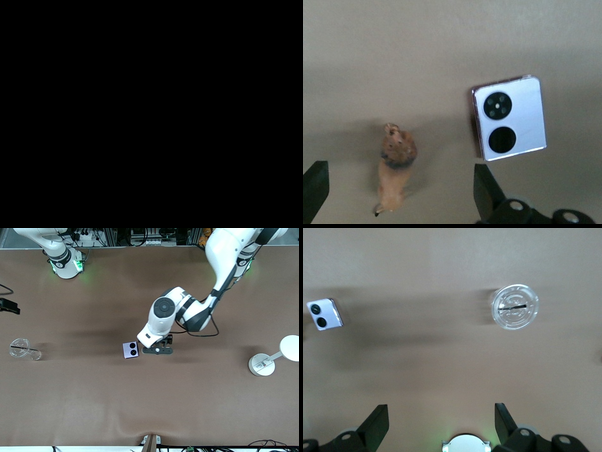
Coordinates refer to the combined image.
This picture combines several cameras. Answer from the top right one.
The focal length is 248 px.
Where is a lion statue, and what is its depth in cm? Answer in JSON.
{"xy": [395, 174], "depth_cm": 22.4}
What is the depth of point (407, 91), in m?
0.27
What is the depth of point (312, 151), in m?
0.27
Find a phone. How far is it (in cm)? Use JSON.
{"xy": [510, 117], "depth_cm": 26.6}
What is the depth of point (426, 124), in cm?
27.9
